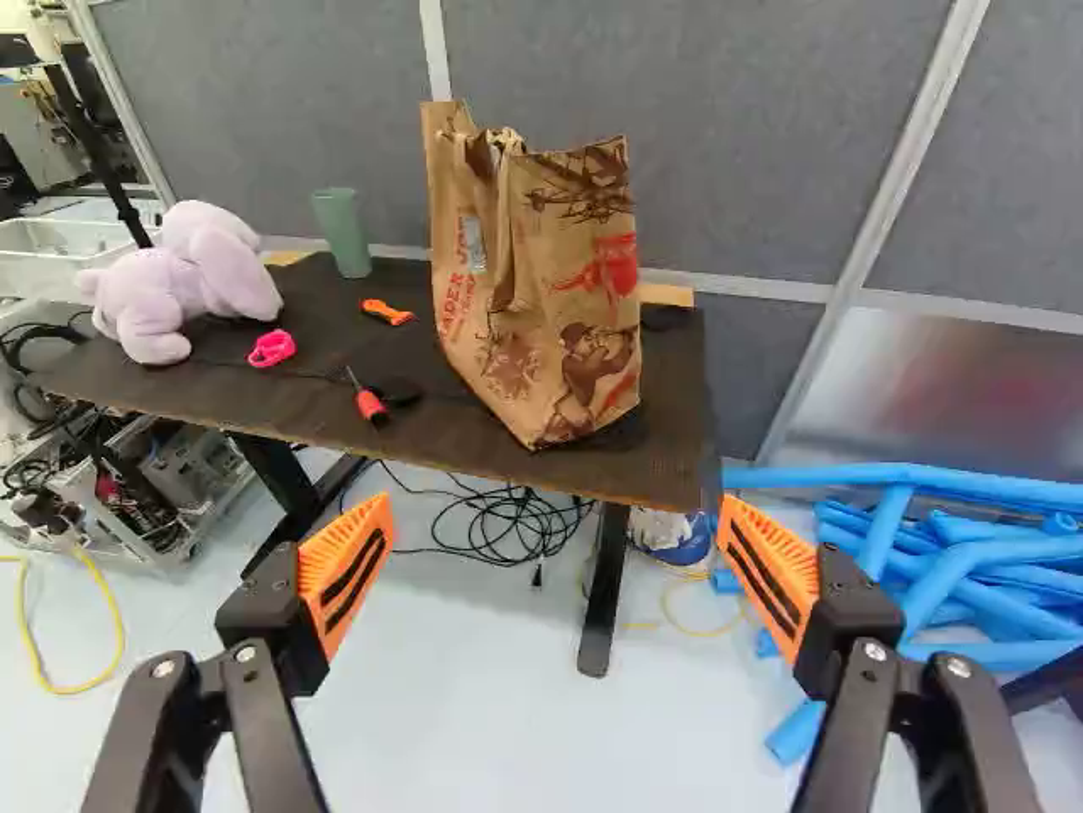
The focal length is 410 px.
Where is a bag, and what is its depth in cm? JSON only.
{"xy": [510, 292], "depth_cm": 47.7}
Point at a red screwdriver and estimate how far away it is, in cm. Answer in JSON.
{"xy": [369, 407], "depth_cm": 54.4}
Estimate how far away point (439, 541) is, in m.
1.100
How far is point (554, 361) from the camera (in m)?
0.483
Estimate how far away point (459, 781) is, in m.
0.730
